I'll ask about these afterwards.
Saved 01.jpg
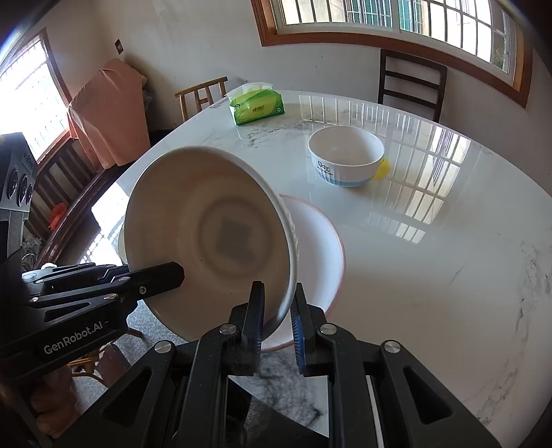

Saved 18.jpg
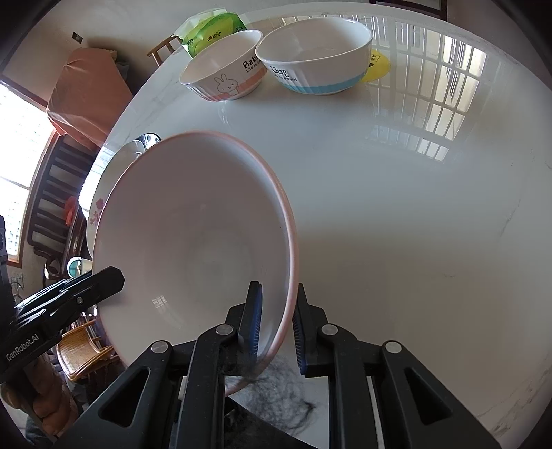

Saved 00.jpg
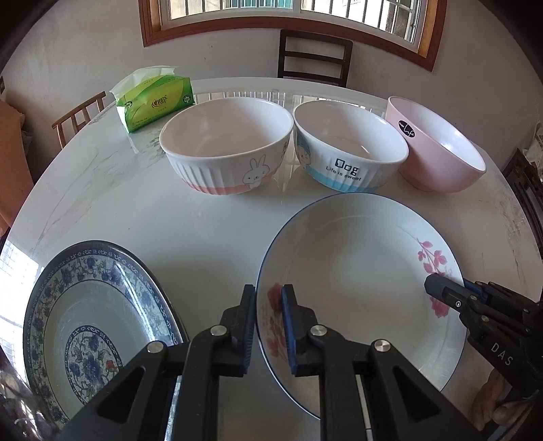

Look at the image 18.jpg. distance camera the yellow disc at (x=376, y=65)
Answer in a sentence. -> The camera is separated from the yellow disc at (x=376, y=65) by 16.4 centimetres.
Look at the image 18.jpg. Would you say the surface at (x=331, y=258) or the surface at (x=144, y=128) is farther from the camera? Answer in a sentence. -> Measured from the camera, the farther of the surface at (x=331, y=258) and the surface at (x=144, y=128) is the surface at (x=144, y=128).
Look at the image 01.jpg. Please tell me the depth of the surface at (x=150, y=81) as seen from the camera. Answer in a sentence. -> The surface at (x=150, y=81) lies at roughly 145.7 centimetres from the camera.
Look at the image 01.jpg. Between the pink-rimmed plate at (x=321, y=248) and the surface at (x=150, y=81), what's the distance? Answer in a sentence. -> Going straight from the pink-rimmed plate at (x=321, y=248) to the surface at (x=150, y=81) covers 240.6 centimetres.
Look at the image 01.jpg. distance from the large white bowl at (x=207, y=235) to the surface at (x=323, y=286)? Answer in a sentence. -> Going straight from the large white bowl at (x=207, y=235) to the surface at (x=323, y=286) covers 9.4 centimetres.
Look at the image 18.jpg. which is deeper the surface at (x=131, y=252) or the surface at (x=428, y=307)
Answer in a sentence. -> Ranking the surface at (x=131, y=252) and the surface at (x=428, y=307) by depth, the farther comes out as the surface at (x=131, y=252).
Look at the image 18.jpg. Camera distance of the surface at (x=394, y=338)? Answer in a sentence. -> The z-distance from the camera to the surface at (x=394, y=338) is 11.5 centimetres.
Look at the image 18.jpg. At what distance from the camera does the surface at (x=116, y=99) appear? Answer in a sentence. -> The z-distance from the camera to the surface at (x=116, y=99) is 123.6 centimetres.
